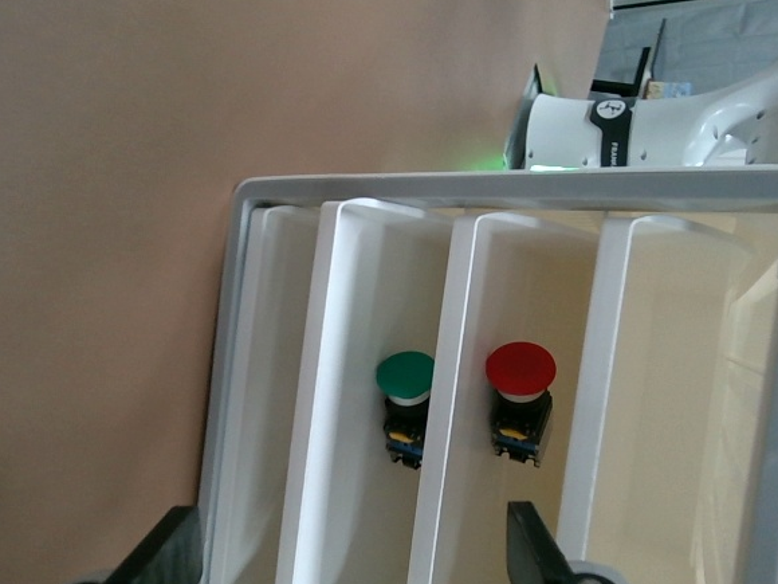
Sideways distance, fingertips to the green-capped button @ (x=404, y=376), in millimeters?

I'd say 19 millimeters right.

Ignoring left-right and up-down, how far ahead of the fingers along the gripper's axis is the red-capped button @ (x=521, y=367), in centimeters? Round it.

Approx. 13 centimeters.

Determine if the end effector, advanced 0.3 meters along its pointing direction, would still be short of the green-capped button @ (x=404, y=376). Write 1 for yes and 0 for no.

0

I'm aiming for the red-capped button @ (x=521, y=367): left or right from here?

From what I can see, right.

